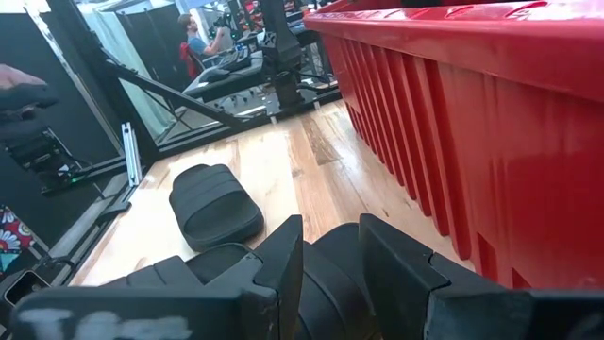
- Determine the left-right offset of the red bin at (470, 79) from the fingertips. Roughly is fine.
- 6 cm to the right
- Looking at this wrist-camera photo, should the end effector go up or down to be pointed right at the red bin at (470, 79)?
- up
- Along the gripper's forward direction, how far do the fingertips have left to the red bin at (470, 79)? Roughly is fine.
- 5 cm
